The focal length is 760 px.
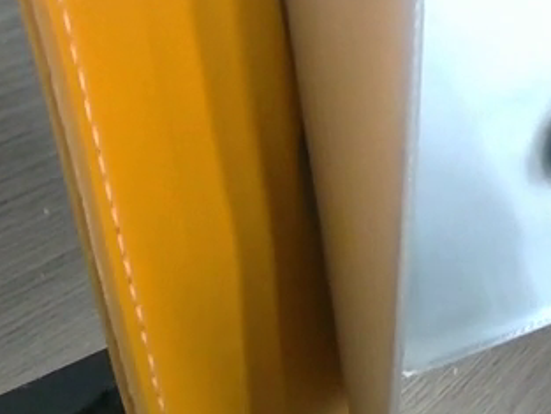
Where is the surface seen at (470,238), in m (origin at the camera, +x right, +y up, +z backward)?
(0.039, -0.006, -0.149)

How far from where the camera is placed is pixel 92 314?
0.896 feet

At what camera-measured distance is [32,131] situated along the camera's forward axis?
0.901 ft

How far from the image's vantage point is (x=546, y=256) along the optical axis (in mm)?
155

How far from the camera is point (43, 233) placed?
0.270 meters

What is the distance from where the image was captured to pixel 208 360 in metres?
0.091

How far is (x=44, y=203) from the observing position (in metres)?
0.272

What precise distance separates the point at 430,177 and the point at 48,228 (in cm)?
16.4

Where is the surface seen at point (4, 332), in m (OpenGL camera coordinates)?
(-0.082, -0.039, -0.259)

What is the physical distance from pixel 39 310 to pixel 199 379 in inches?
7.38

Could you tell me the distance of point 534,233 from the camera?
5.99 inches

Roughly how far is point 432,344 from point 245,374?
6.4 cm

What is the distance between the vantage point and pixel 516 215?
5.92 inches

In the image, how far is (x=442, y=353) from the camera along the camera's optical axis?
0.154 m

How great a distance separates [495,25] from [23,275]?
182 millimetres

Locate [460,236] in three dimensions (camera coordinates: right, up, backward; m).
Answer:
(0.037, -0.006, -0.148)
